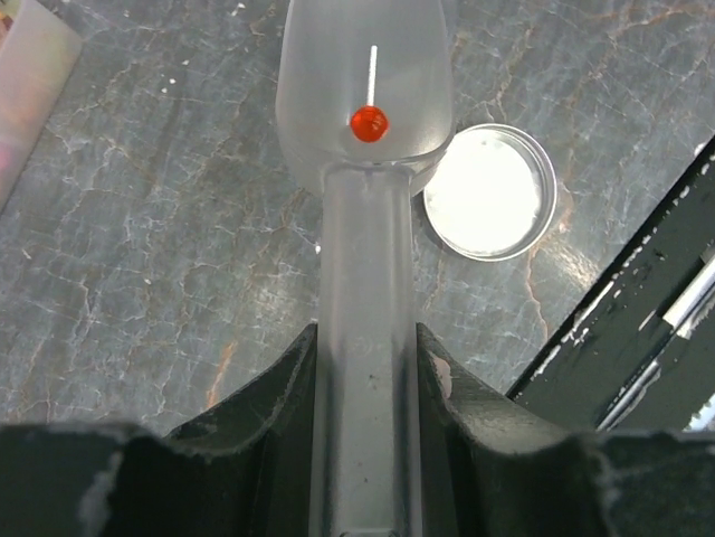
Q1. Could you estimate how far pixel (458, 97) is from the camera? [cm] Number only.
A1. 30

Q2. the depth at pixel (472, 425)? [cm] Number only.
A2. 7

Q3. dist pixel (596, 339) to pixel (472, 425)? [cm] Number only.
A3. 29

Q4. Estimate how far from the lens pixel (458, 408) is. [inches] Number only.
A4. 3

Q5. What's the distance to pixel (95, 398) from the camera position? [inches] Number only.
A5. 12

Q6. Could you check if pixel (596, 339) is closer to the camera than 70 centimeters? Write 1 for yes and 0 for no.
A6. 1

